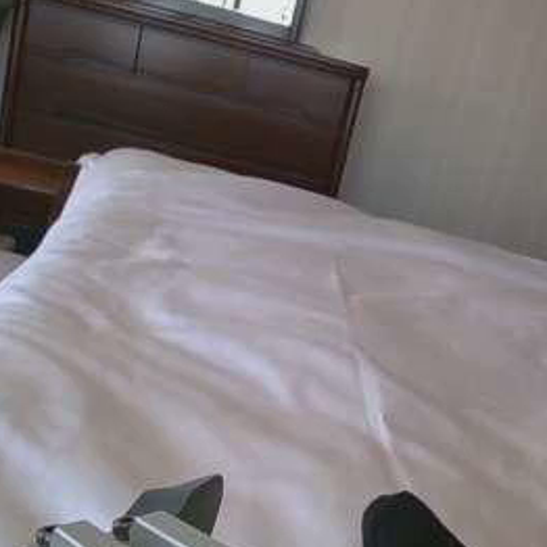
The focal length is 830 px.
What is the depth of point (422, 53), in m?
3.272
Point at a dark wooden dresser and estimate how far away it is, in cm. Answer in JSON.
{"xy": [105, 72], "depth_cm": 267.1}
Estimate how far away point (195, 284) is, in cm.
76.4
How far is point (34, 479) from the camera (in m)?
0.399
